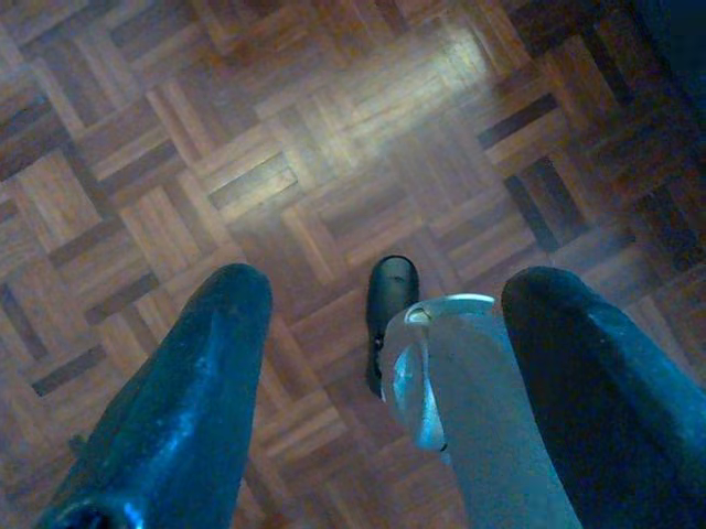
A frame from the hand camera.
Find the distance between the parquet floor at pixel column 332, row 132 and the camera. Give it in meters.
0.643 m

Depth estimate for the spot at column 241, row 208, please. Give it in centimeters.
65.2 cm

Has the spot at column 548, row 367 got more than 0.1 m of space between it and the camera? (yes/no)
no

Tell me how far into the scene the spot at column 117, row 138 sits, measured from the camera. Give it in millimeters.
650 mm

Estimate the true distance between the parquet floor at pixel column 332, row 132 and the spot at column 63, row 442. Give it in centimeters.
61.7 cm

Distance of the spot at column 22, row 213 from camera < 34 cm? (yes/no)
no

